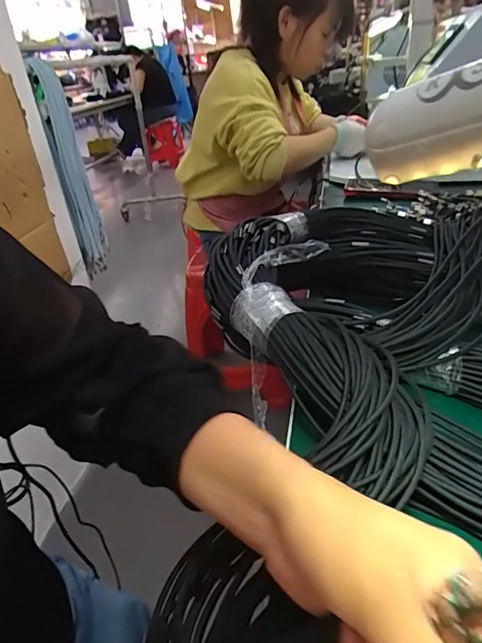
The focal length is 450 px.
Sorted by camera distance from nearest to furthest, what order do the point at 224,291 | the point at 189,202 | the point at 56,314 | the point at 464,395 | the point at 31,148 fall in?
the point at 56,314
the point at 464,395
the point at 224,291
the point at 31,148
the point at 189,202

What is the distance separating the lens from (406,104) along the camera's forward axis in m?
0.108

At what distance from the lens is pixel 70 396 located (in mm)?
287

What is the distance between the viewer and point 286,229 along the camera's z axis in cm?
52.5

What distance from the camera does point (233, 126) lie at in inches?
38.63

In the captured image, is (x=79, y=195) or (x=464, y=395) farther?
(x=79, y=195)

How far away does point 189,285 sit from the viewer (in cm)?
135.3

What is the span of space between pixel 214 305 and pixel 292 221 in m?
0.171

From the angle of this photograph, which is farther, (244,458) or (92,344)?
(92,344)

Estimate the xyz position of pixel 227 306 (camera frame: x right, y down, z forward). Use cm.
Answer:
(-1.3, -1.4, 42.4)

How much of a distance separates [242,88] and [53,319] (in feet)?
3.007

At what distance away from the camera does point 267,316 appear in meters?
0.387

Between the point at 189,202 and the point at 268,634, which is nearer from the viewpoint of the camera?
the point at 268,634

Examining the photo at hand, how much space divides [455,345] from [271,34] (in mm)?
1003

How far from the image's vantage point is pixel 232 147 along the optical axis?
3.340ft

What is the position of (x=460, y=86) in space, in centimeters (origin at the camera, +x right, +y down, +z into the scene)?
(4.7, -5.1, 9.7)

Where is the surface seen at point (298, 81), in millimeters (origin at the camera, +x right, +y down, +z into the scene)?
(155, -647, 1213)

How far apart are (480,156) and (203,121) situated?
3.523ft

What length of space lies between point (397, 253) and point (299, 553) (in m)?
0.370

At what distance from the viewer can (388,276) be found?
47.9cm

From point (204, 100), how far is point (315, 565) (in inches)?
42.20

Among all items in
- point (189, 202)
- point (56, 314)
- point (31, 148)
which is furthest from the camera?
point (189, 202)

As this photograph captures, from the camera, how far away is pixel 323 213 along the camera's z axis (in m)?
0.565
